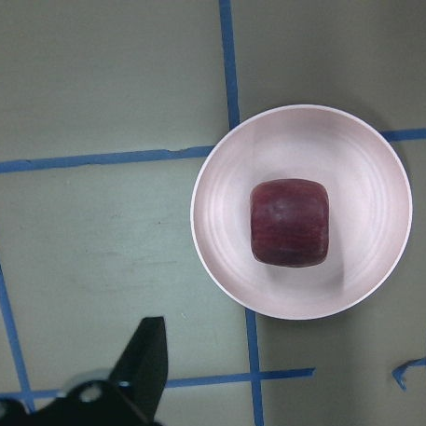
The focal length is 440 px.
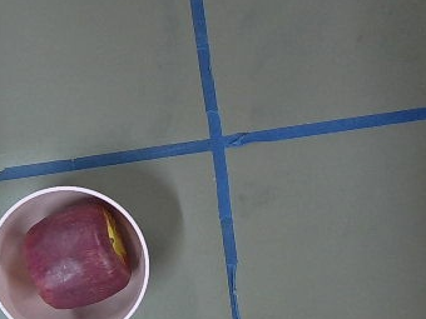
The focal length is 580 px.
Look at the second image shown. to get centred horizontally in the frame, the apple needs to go right.
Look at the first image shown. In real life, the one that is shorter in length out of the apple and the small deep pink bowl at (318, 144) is the apple.
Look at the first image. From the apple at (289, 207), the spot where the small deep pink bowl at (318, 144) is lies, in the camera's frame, 2.9 centimetres right, 5.8 centimetres up and 5.5 centimetres forward.
